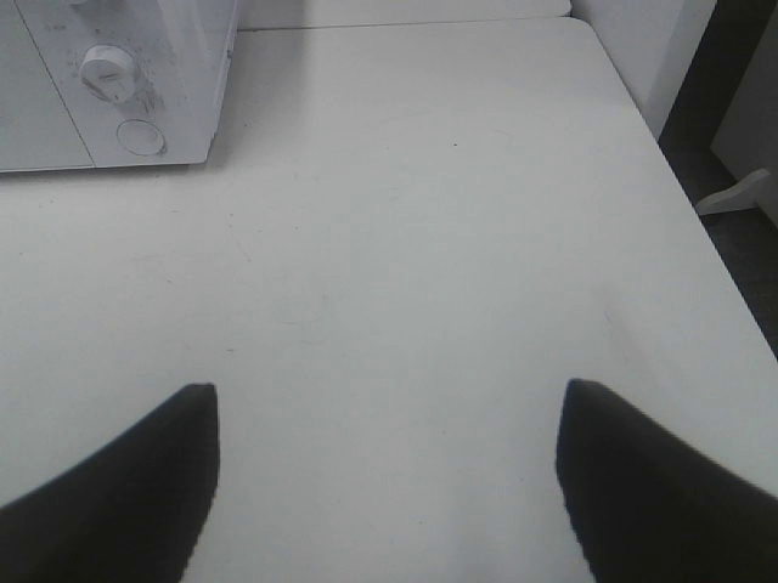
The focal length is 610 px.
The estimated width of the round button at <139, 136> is 36 millimeters.
